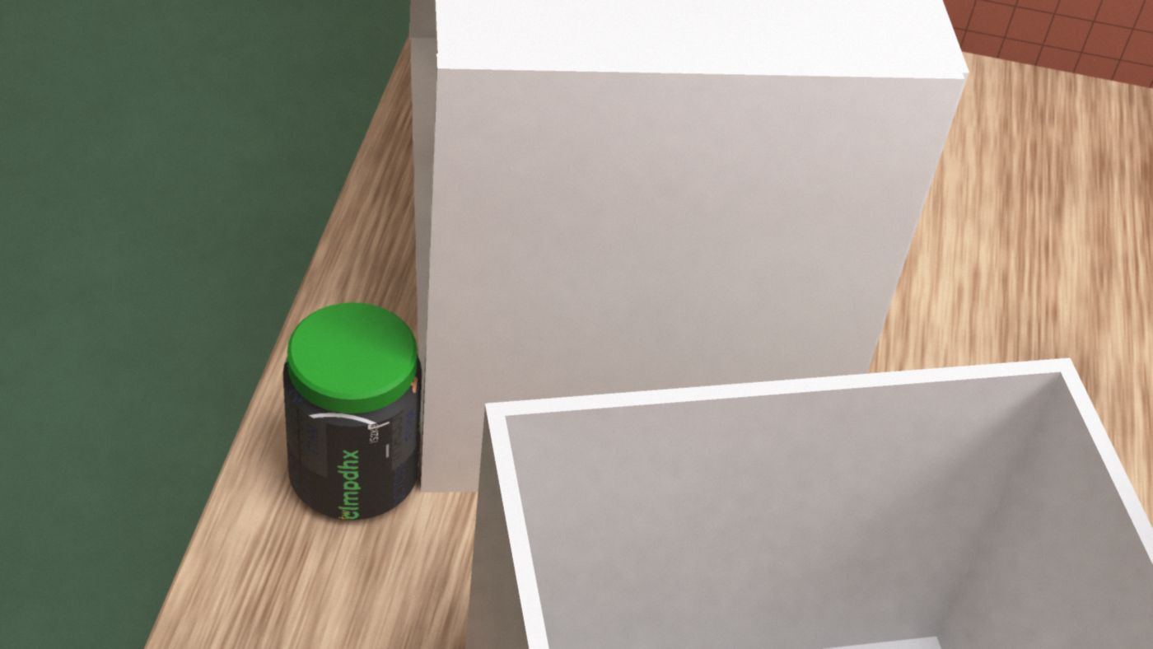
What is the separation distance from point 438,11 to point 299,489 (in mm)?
297

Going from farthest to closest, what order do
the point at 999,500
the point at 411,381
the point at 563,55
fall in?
1. the point at 411,381
2. the point at 999,500
3. the point at 563,55

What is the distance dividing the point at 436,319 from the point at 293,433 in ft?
0.360

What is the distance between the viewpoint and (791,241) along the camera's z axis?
0.804 metres

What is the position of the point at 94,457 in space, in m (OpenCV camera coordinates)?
(-0.498, 0.137, 1.733)

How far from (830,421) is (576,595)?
6.19 inches

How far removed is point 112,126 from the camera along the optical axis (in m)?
2.071

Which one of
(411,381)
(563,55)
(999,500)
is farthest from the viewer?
(411,381)

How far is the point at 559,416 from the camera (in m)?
0.695

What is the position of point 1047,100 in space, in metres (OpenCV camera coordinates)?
(0.340, -0.162, 1.214)

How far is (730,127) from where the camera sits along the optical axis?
74.6 cm

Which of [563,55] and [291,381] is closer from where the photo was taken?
[563,55]

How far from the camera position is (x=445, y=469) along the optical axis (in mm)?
915

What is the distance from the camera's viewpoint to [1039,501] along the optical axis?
762mm

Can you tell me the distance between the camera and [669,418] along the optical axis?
709 mm

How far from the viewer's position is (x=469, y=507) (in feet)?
3.035

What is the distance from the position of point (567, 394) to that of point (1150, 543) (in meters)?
0.314

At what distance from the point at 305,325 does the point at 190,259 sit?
1116mm

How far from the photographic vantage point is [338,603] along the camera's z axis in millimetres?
876

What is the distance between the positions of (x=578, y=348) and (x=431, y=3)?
0.401 meters

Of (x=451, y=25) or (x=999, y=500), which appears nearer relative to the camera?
(x=451, y=25)

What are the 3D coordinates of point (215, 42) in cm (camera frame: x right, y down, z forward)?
(-47.3, -36.9, 219.7)
